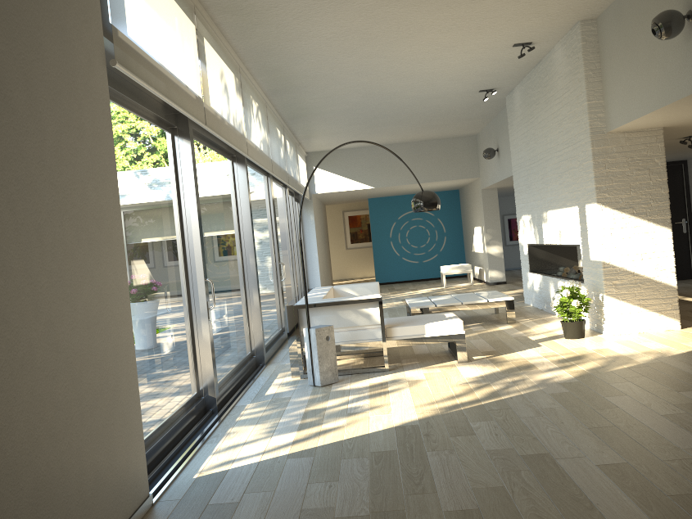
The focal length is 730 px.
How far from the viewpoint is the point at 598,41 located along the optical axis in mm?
6986

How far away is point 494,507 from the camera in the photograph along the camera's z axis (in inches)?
118

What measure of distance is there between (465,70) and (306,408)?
16.9 feet

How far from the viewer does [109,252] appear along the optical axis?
316 centimetres

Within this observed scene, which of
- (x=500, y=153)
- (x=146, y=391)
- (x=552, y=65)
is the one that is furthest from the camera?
(x=500, y=153)

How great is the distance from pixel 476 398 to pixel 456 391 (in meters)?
0.28

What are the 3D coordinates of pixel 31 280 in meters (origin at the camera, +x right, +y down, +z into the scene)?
(-1.05, 0.07, 2.41)

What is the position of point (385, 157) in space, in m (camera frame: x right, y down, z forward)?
(0.80, -2.07, 14.76)

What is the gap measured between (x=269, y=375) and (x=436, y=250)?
12.0 metres

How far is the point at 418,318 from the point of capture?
6851 millimetres

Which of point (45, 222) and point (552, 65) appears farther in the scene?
point (552, 65)

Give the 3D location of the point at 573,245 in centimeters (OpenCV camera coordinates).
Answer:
(248, -16, 796)

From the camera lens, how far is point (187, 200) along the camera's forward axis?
17.4 ft

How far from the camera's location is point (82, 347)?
278 cm

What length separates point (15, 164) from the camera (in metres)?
2.37

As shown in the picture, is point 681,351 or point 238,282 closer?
point 681,351

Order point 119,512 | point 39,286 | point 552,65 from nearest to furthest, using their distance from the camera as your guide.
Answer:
point 39,286 → point 119,512 → point 552,65

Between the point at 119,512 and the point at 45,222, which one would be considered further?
the point at 119,512

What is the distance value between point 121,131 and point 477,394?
2.92 meters

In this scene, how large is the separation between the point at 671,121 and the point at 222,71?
4.06 metres

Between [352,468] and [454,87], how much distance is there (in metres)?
6.93

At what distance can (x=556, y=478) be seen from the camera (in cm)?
327

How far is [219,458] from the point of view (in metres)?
4.08
